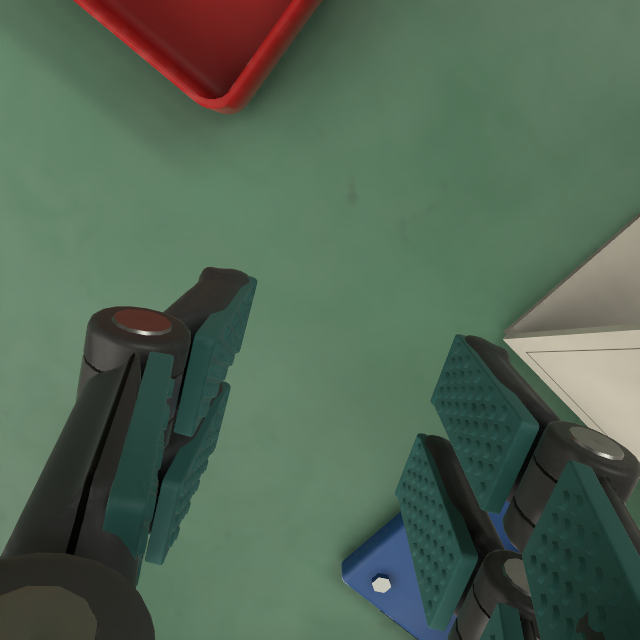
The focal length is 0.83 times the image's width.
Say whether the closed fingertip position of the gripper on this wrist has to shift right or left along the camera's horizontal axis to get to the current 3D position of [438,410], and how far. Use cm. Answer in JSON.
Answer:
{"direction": "right", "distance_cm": 2.7}

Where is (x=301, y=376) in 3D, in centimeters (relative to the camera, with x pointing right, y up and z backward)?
(-0.9, -2.7, -25.3)

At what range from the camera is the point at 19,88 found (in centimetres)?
21.7

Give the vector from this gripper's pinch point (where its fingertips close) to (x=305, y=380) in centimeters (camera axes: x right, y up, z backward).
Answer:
(-1.0, -0.4, -12.7)

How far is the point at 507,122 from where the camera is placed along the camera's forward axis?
8.58 inches

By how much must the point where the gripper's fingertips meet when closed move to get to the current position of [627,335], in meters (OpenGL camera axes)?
(0.102, 0.019, -0.055)

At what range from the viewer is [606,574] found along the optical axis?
0.208 feet

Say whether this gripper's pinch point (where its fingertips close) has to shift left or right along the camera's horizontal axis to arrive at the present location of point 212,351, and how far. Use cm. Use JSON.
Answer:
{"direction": "left", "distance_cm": 2.1}

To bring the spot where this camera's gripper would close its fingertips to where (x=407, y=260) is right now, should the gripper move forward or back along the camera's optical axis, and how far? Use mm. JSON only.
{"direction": "forward", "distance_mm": 109}

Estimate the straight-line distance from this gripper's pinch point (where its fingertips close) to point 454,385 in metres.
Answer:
0.03

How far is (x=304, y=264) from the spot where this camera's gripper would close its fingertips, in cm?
12.1

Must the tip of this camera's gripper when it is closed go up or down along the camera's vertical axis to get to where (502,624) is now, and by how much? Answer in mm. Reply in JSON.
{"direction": "down", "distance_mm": 26}

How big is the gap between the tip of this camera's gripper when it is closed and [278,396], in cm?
13.2

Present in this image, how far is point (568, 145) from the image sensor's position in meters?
0.22

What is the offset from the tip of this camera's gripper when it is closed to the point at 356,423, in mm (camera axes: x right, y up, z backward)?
(15, -26, -133)

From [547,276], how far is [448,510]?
0.506ft

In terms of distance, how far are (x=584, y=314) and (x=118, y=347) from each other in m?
0.22

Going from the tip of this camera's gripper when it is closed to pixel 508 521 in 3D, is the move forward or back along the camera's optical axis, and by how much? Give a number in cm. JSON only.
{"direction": "back", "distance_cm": 3.1}

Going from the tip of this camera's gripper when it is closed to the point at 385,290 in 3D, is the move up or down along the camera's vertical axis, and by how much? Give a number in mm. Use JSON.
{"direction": "up", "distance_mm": 38}

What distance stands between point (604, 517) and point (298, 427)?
19.8cm
